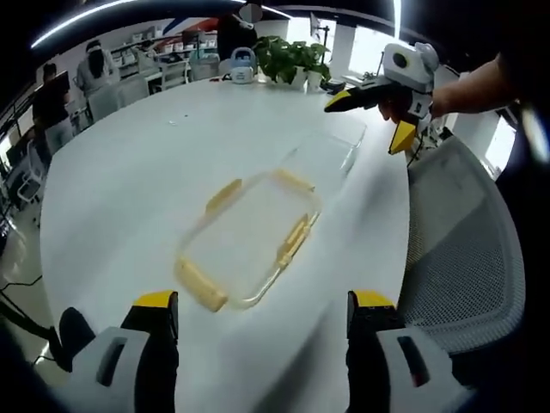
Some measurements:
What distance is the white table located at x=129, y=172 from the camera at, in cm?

About 26.7 centimeters

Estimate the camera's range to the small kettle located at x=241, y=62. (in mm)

About 696 millimeters

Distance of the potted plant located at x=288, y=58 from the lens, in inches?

About 23.8 inches

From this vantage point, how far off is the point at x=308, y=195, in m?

About 0.256 meters

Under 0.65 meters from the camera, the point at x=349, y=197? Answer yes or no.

Yes

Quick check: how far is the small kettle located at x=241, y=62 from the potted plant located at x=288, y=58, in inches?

About 10.0 inches

